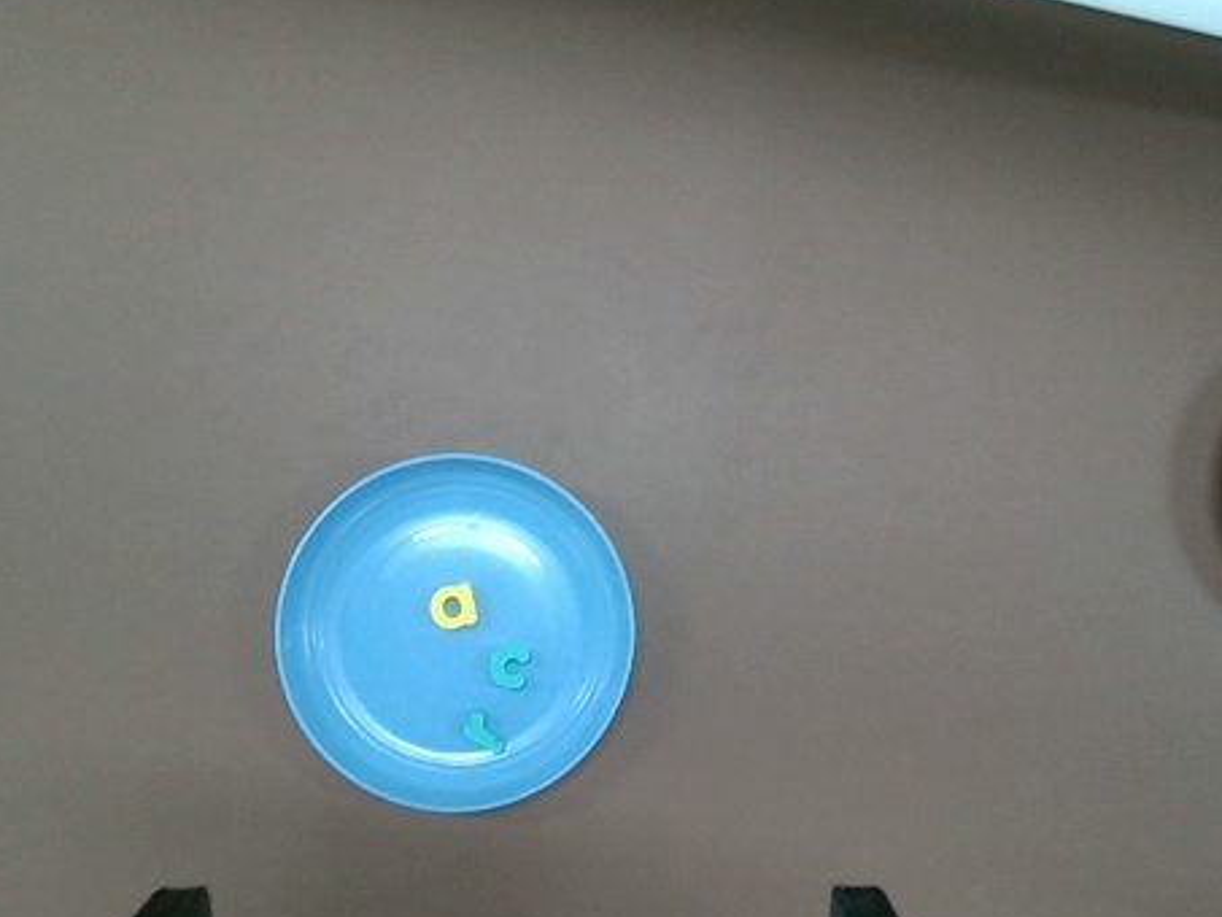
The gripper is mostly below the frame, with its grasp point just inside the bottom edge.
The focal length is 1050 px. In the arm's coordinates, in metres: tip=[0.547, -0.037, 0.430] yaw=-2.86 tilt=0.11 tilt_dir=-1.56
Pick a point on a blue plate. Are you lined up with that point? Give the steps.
Blue plate: pixel (454, 608)
Going straight down, the gripper lands at: (552, 639)
Offset right in the image ≈ -0.055 m
Offset up in the image ≈ 0.019 m
Image right, in the arm's axes = (cos(yaw), sin(yaw)) = (cos(-2.86), sin(-2.86)) = (-0.961, -0.278)
Image up, in the arm's axes = (-sin(yaw), cos(yaw)) = (0.278, -0.961)
Move = offset right × image right + offset up × image up = -0.055 × (-0.961, -0.278) + 0.019 × (0.278, -0.961) = (0.058, -0.003) m
Target = tip + move = (0.547, -0.037) + (0.058, -0.003) = (0.605, -0.040) m
Length of the move = √(0.058² + (-0.003)²) = 0.058 m
Lined up (within 0.02 m)? 0.058 ≥ 0.02, so no
